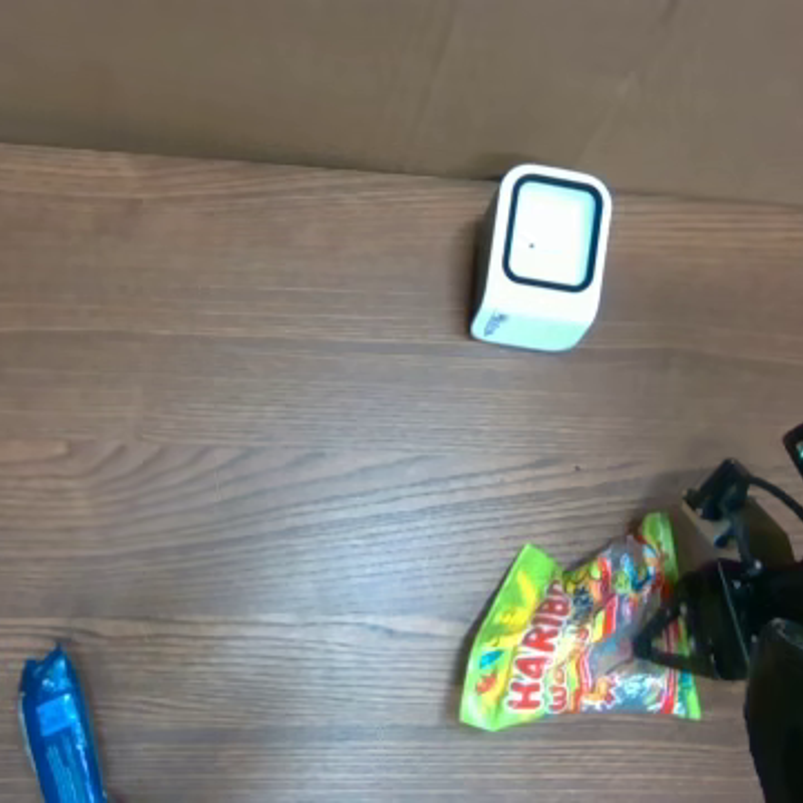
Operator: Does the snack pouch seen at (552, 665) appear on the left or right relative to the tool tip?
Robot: right
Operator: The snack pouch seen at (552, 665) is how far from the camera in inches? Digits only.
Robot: 19.5
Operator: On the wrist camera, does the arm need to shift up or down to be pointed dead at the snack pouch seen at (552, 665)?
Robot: down
